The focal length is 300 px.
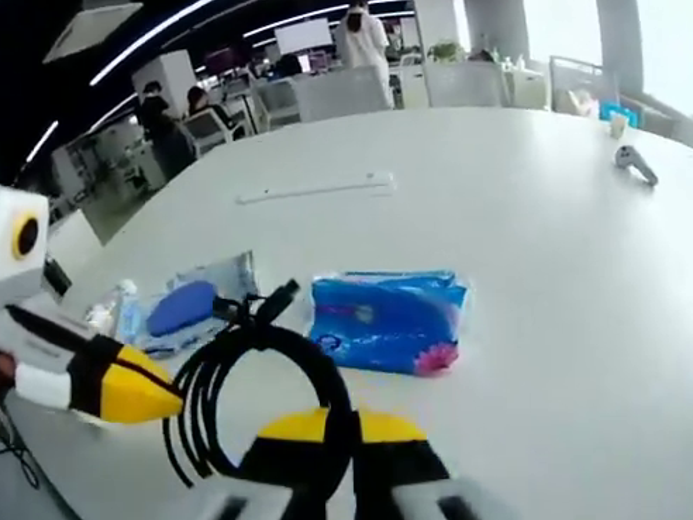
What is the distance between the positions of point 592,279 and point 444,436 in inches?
9.21

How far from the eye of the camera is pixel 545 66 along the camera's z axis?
95.74 inches

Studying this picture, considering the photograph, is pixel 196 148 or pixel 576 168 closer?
pixel 576 168

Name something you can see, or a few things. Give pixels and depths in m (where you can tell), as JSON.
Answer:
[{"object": "cable", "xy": [241, 375]}, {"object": "small plastic bottle", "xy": [107, 316], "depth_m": 0.295}, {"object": "long white strip", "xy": [316, 190], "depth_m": 0.502}, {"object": "blue tissue pack", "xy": [386, 319], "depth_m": 0.245}]

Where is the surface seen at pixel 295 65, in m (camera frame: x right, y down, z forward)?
(-0.549, -2.183, 2.750)

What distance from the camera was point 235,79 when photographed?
3020 mm

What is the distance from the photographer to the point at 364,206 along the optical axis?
1.405 feet

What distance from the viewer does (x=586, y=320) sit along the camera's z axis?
20.5cm

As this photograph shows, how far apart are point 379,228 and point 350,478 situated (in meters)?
0.287

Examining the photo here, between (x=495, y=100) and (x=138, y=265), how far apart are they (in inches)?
63.59

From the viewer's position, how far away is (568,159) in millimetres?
461

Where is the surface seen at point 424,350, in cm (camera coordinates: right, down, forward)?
(6.3, 7.1, 22.2)

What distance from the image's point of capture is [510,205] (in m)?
0.367

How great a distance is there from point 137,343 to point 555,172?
70.3cm

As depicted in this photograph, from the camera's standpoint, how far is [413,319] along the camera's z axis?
23.7cm

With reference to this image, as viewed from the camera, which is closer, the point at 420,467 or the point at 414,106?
the point at 420,467

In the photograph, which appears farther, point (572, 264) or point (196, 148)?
point (196, 148)

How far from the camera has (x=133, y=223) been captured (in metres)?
0.666
